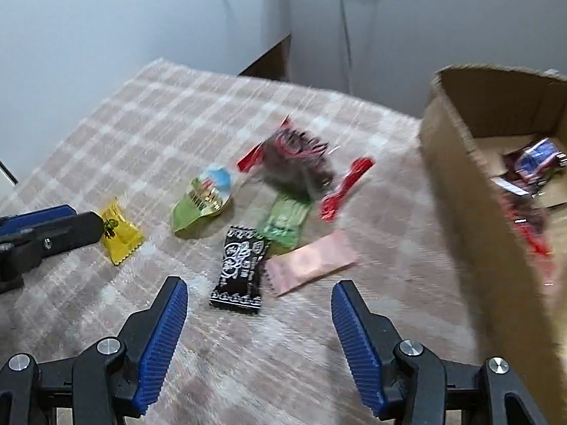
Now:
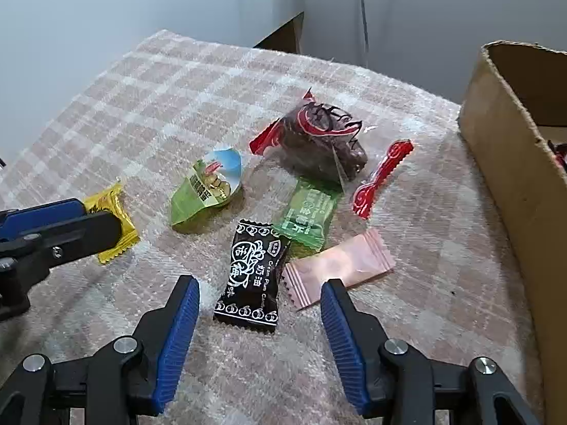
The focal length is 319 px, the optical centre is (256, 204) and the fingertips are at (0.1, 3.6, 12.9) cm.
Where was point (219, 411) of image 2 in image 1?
[215, 379]
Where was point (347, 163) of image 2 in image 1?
[316, 178]
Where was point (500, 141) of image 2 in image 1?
[450, 155]
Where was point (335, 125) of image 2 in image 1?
[305, 148]
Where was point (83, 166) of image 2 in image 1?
[93, 183]
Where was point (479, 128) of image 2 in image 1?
[433, 144]
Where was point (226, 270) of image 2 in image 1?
[219, 266]
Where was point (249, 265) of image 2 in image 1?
[238, 261]
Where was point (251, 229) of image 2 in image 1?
[239, 233]
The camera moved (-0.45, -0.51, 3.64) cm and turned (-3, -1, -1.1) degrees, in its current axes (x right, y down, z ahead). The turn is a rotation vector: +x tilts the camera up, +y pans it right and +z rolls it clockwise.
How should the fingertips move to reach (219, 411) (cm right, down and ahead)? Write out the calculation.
Match in image 1: (215, 379)
Lens distortion: too large to triangulate
Depth by eye ≈ 11.0 cm
Right of the camera ≈ -1.5 cm
Down from the camera ≈ 8.5 cm
Offset = (right, down, depth) − fingertips = (-1.5, 8.5, 11.0) − (0.1, 3.6, 12.9) = (-1.6, 4.9, -1.9) cm
Between the fingers? no
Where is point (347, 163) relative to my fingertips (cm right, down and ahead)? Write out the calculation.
Match in image 1: (316, 178)
Lens distortion: too large to triangulate
Depth by eye ≈ 14.8 cm
Right of the camera = (x − centre x) × depth / focal length = (347 − 256) × 14.8 / 319 = 4.2 cm
Down from the camera = (y − centre y) × depth / focal length = (163 − 204) × 14.8 / 319 = -1.9 cm
Offset = (right, down, depth) − fingertips = (4.2, -1.9, 14.8) − (0.1, 3.6, 12.9) = (4.1, -5.5, 1.9) cm
Between the fingers? no
